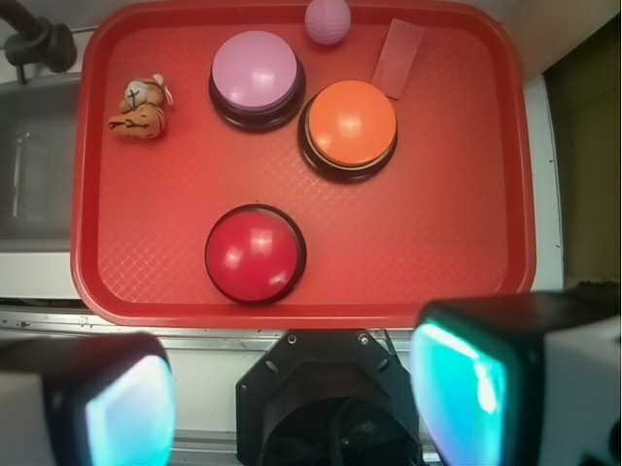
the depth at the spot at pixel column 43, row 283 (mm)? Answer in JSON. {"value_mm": 303}
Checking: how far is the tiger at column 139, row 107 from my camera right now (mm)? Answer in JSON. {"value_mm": 280}
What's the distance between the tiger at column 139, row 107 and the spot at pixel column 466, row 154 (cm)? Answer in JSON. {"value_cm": 30.6}
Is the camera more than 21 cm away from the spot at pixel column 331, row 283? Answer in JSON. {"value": true}
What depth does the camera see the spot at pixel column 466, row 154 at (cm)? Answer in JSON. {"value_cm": 29.8}
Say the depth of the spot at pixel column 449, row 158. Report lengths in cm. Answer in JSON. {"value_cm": 29.8}
